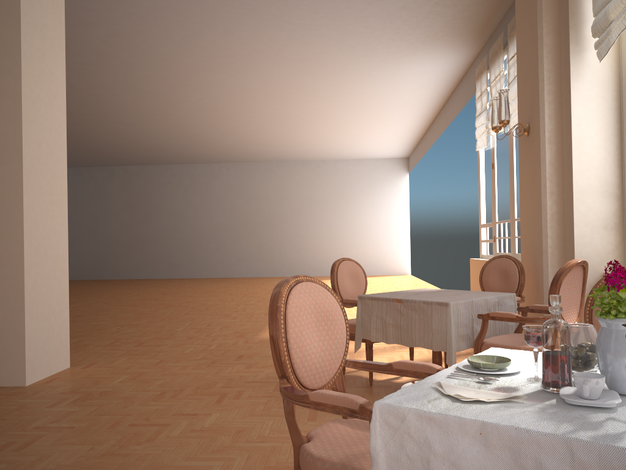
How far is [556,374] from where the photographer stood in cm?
125

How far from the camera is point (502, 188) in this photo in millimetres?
7025

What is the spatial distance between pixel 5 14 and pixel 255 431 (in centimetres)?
367

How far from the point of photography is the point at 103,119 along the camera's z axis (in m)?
12.3

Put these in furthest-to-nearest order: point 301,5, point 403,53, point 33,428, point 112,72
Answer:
1. point 112,72
2. point 403,53
3. point 301,5
4. point 33,428

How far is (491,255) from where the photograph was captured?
298 inches

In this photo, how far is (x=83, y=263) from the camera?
1922 centimetres

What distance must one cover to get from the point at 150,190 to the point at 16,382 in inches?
614

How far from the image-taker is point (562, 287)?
3.04 meters

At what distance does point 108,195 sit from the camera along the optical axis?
19193 millimetres

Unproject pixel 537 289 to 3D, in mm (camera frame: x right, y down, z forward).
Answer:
(1780, 377, 4307)

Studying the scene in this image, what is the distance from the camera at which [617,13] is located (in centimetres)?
357

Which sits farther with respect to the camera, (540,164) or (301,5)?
(301,5)

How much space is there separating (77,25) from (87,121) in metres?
5.71

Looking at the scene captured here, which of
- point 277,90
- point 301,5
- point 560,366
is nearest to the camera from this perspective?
point 560,366

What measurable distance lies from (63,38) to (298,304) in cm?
424

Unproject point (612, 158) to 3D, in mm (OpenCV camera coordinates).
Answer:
(2172, -603, 3926)

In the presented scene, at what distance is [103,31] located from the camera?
737cm

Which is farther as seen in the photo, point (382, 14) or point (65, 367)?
point (382, 14)

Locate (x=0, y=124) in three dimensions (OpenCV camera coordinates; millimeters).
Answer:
(-2408, -902, 4183)

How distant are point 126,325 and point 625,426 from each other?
7181mm

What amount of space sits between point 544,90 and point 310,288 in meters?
3.17

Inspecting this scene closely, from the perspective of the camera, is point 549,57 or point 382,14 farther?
point 382,14
